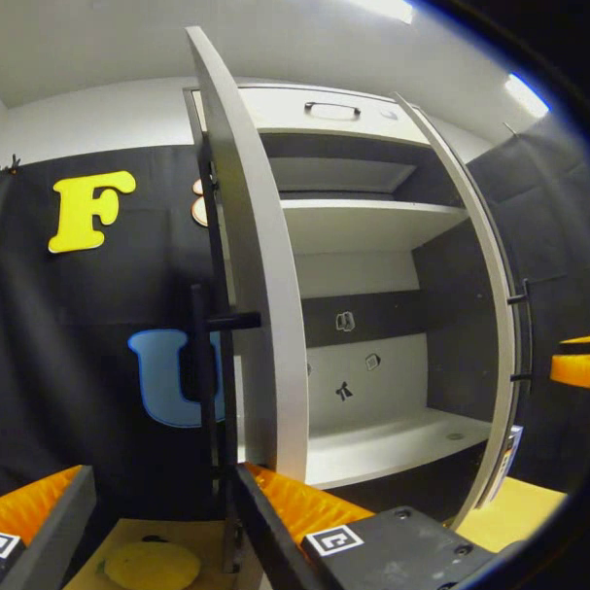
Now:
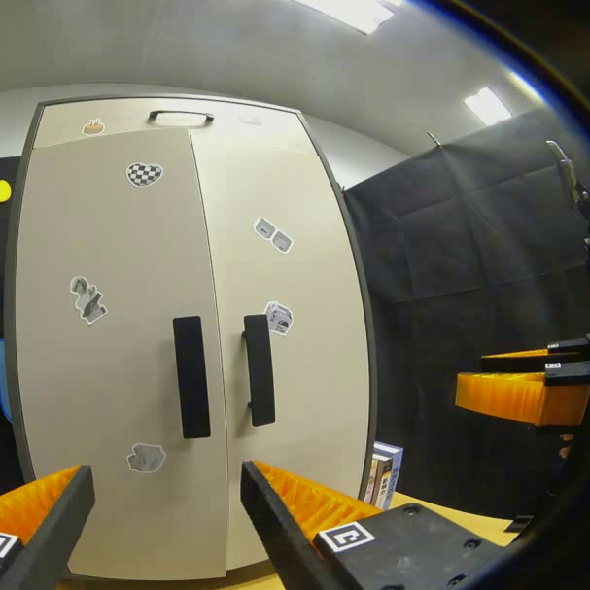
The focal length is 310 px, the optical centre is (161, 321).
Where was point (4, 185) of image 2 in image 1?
[127, 176]
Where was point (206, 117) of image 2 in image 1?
[354, 110]
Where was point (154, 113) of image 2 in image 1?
[308, 104]
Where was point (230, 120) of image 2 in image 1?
[373, 113]
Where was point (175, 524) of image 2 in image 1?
hidden
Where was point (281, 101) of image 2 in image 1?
[361, 87]
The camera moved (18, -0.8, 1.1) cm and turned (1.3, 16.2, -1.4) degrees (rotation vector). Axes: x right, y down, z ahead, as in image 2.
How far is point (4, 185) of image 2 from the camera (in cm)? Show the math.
Same point in image 1: (127, 176)
Lens distortion: too large to triangulate
Depth ~ 92.1 cm
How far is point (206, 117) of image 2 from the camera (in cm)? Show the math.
Same point in image 1: (354, 110)
Lens distortion: too large to triangulate
Depth ~ 45.5 cm
